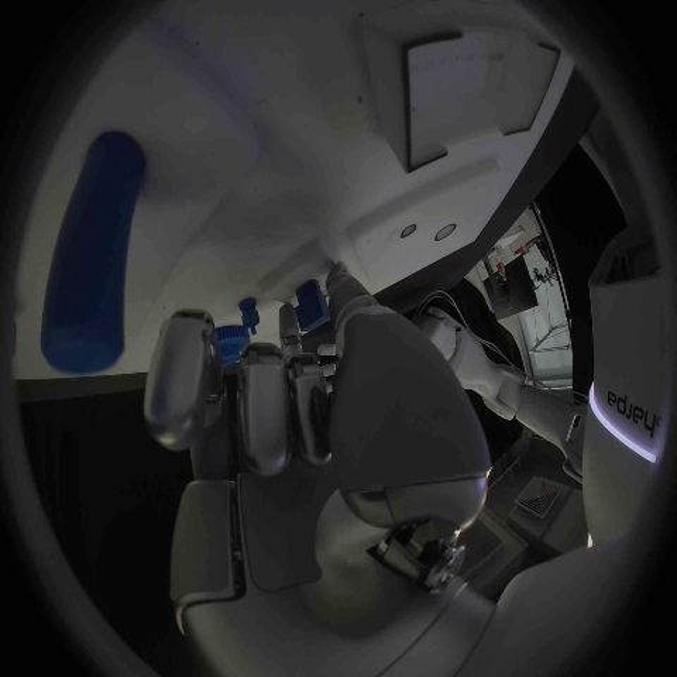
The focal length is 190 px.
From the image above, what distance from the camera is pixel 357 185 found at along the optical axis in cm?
8.1

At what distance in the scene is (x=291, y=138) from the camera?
0.050m

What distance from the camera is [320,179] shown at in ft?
0.235

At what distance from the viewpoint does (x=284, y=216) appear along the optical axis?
3.26 inches

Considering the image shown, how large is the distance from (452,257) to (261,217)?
11.05 inches

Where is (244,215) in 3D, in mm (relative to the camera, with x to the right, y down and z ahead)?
(-40, -44, 71)

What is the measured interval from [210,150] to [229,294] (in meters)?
0.097

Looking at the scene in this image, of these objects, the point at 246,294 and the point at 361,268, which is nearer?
the point at 246,294

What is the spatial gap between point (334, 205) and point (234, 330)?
13.0 cm

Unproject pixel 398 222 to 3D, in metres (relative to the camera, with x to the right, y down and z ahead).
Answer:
(0.042, -0.061, 0.111)

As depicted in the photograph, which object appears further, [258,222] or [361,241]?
[361,241]

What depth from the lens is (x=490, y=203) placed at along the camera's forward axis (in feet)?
0.404

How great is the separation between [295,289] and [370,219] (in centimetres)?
6.8

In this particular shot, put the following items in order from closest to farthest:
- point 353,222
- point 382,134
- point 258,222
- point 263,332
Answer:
point 382,134 → point 258,222 → point 353,222 → point 263,332

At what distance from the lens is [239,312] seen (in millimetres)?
148

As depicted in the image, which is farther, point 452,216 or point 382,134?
point 452,216

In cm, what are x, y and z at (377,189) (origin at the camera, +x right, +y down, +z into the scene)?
(2.3, -6.3, 8.8)

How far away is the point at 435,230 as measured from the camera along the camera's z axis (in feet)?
0.449

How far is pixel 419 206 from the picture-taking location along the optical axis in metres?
0.102

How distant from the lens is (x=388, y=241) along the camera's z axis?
0.130 meters

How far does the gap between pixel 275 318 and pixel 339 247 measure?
0.338ft

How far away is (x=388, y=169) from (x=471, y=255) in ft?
1.064

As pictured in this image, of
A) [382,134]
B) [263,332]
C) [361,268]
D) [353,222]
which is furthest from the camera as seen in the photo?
[263,332]
